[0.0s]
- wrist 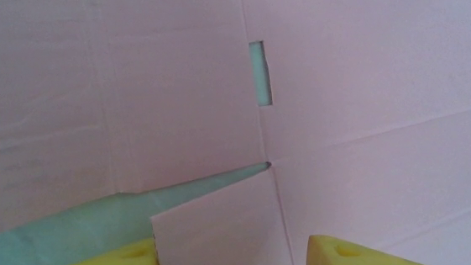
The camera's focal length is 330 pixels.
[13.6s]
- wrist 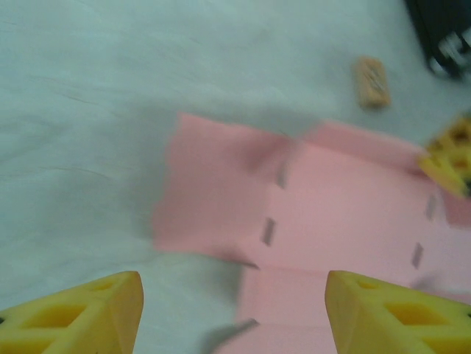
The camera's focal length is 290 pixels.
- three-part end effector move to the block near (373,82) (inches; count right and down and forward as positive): (+6.2, -1.1, +10.4)
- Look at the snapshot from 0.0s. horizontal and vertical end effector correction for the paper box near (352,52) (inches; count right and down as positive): (+1.6, -1.8)
